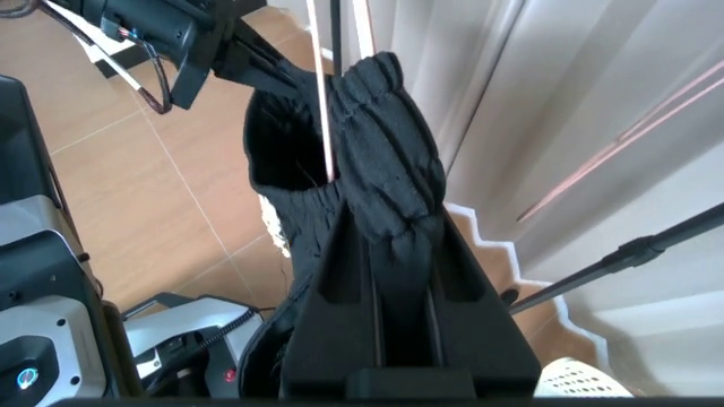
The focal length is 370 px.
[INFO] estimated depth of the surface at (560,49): 73.6 centimetres
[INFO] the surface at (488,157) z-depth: 110.7 centimetres
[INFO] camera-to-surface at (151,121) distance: 154.1 centimetres
